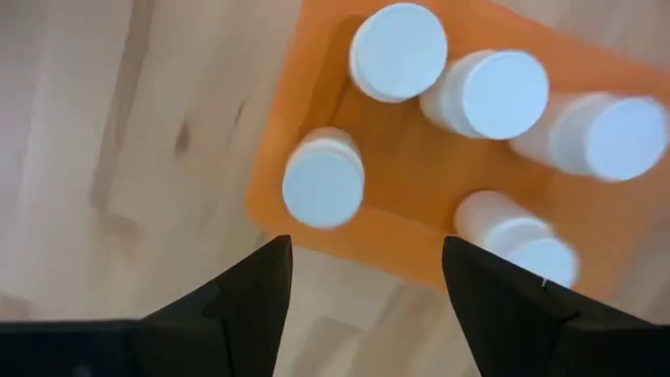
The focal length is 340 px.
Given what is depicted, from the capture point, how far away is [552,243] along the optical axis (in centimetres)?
16.2

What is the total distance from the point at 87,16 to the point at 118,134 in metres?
0.07

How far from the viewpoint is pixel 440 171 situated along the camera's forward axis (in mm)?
227

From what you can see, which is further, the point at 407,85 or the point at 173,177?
the point at 173,177

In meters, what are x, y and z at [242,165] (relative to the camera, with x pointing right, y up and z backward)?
(-0.067, 0.018, -0.237)

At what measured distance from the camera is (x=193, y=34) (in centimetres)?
21.4

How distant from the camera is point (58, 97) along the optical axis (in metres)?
0.22

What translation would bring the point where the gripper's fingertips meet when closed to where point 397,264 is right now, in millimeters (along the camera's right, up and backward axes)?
(33, -34, -140)

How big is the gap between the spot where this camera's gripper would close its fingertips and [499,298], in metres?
0.04

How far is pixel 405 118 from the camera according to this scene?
216mm

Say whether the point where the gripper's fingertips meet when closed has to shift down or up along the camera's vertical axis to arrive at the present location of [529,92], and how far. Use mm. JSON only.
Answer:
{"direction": "up", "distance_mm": 60}

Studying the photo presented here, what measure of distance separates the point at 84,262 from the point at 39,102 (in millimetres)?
118

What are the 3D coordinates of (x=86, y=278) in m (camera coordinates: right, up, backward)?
(-0.195, -0.066, -0.259)

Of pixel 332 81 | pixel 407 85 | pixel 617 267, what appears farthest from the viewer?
pixel 617 267

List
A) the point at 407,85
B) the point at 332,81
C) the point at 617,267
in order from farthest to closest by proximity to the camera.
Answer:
the point at 617,267, the point at 332,81, the point at 407,85

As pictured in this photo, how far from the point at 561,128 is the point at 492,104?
1.97 inches

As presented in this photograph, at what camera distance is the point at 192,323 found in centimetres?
5.6

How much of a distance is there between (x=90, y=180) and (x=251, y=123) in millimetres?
124

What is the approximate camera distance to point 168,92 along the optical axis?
22.3cm

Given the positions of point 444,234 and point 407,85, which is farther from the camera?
point 444,234

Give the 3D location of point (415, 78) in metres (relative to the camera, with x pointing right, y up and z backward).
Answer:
(0.030, 0.044, -0.131)

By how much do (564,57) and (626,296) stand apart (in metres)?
0.20

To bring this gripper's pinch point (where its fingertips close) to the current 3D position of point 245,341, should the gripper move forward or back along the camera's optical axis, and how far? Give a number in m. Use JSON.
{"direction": "back", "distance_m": 0.042}

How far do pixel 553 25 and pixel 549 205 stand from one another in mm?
119

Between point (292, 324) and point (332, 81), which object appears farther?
point (292, 324)

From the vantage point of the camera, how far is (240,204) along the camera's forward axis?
24.4 centimetres

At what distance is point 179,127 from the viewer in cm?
22.9
